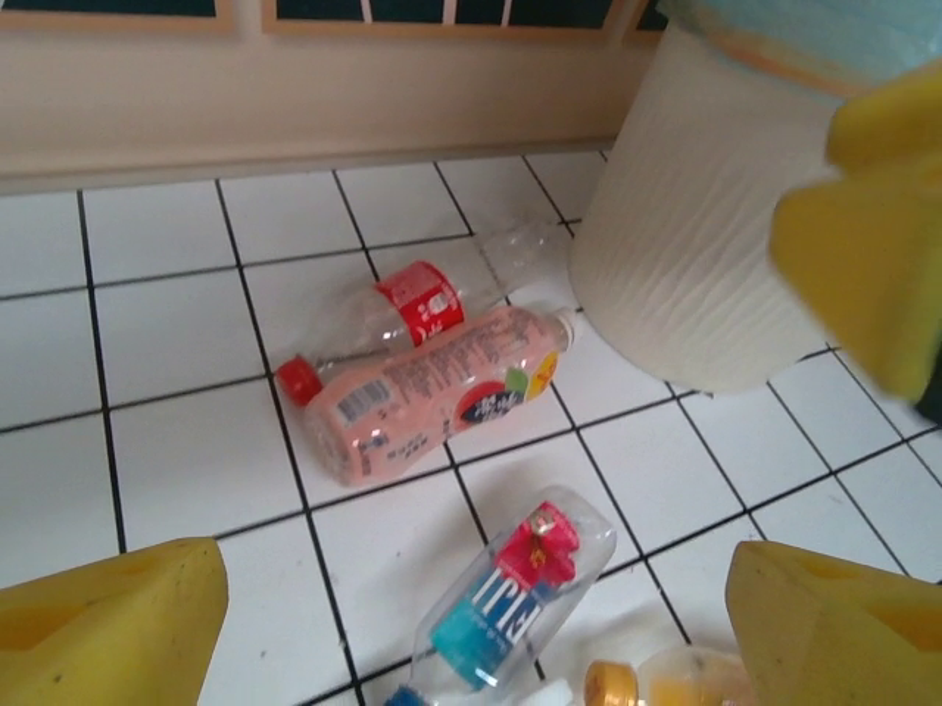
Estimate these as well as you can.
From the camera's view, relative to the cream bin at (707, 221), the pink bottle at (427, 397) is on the left.
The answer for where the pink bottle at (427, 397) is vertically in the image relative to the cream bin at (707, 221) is down.
